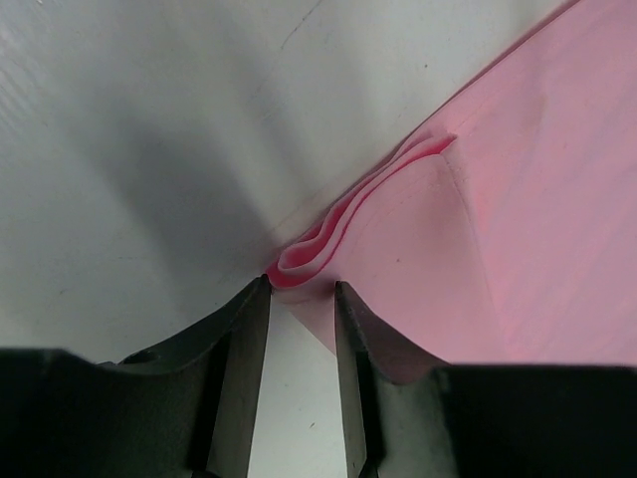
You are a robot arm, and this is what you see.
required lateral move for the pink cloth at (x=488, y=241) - right
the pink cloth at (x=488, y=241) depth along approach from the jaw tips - 0.05 m
